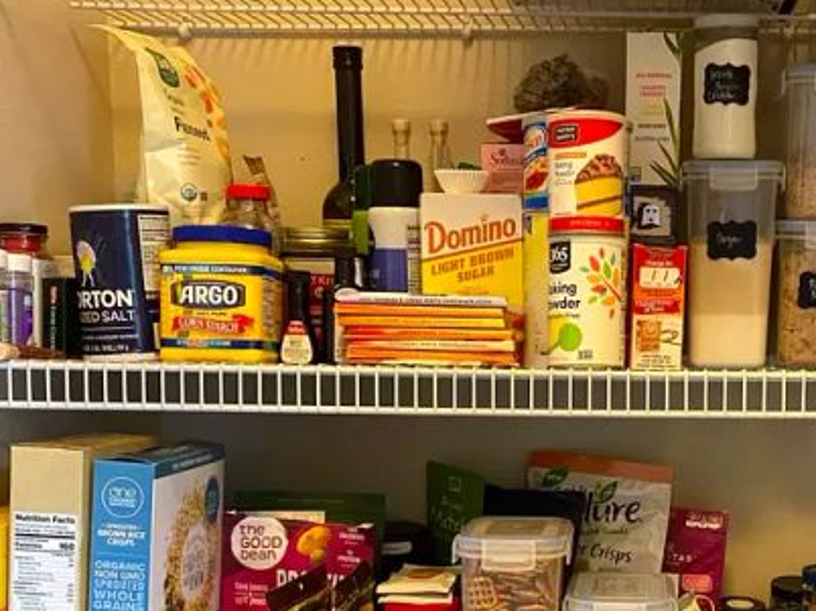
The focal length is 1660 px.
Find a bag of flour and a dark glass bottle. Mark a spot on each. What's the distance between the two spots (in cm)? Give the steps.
Bag of flour: pixel (179, 132), depth ≈ 158.9 cm
Dark glass bottle: pixel (346, 132), depth ≈ 169.4 cm
Gap in the image plane ≈ 14.3 cm
Depth gap = 169.4 - 158.9 = 10.5 cm
Straight-line distance = √(gap in the image plane² + depth gap²) = √(14.3² + 10.5²) = 17.7 cm
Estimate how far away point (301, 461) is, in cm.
179.7
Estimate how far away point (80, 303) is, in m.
1.518
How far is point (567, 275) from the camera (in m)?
1.479
